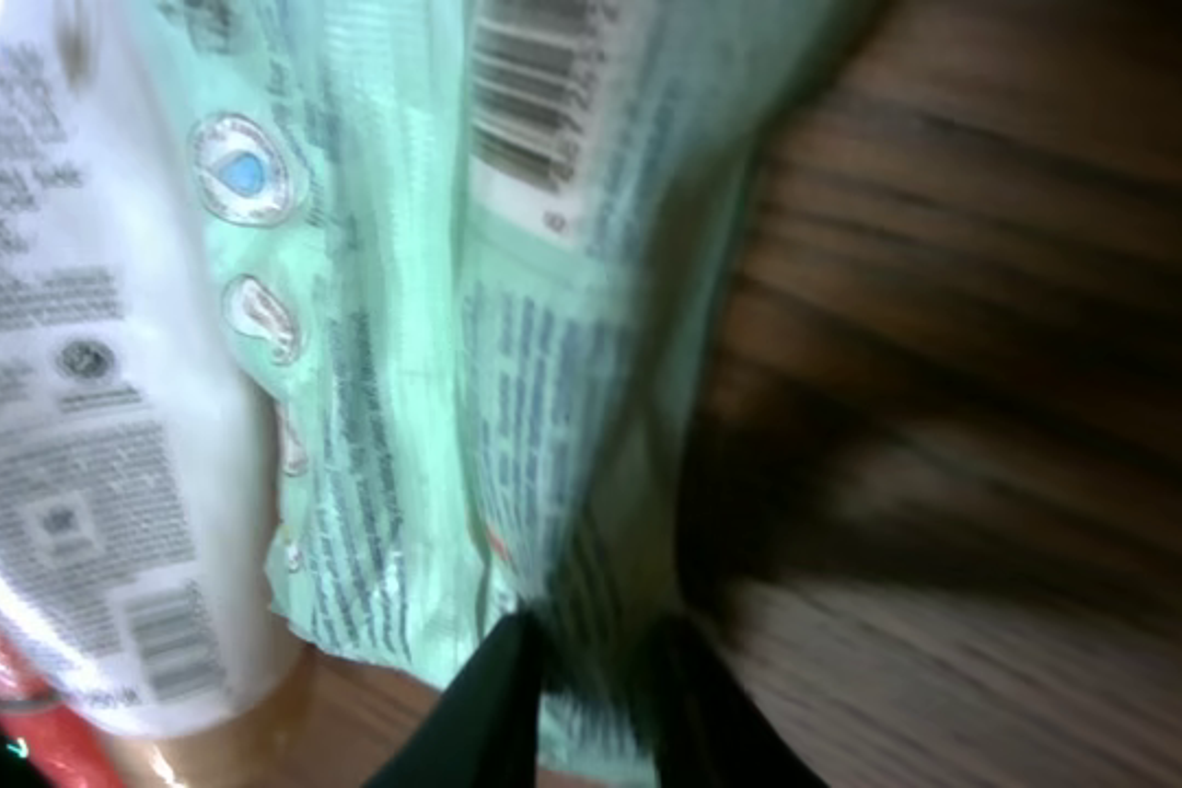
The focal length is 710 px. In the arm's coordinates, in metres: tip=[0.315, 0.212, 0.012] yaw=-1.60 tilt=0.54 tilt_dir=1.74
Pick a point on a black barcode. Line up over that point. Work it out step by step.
Black barcode: at (178, 653)
Going straight down, the gripper lands at: (596, 651)
Gap right in the image ≈ -0.088 m
Gap up in the image ≈ -0.039 m
Image right, in the arm's axes = (cos(yaw), sin(yaw)) = (cos(-1.60), sin(-1.60)) = (-0.029, -1.000)
Image up, in the arm's axes = (-sin(yaw), cos(yaw)) = (1.000, -0.029)
Move = gap right · image right + gap up · image up = -0.088 · (-0.029, -1.000) + (-0.039) · (1.000, -0.029) = (-0.036, 0.089) m
New position = tip + move = (0.315, 0.212) + (-0.036, 0.089) = (0.279, 0.301) m
Distance to move = √((-0.036)² + 0.089²) = 0.096 m
Already lined up (within 0.02 m)? 0.096 ≥ 0.02, so no
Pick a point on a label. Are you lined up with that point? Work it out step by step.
Label: at (90, 447)
Going straight down, the gripper lands at: (596, 651)
Gap right in the image ≈ -0.091 m
Gap up in the image ≈ 0.008 m
Image right, in the arm's axes = (cos(yaw), sin(yaw)) = (cos(-1.60), sin(-1.60)) = (-0.029, -1.000)
Image up, in the arm's axes = (-sin(yaw), cos(yaw)) = (1.000, -0.029)
Move = gap right · image right + gap up · image up = -0.091 · (-0.029, -1.000) + 0.008 · (1.000, -0.029) = (0.011, 0.091) m
New position = tip + move = (0.315, 0.212) + (0.011, 0.091) = (0.326, 0.303) m
Distance to move = √(0.011² + 0.091²) = 0.092 m
Lined up (within 0.02 m)? 0.092 ≥ 0.02, so no
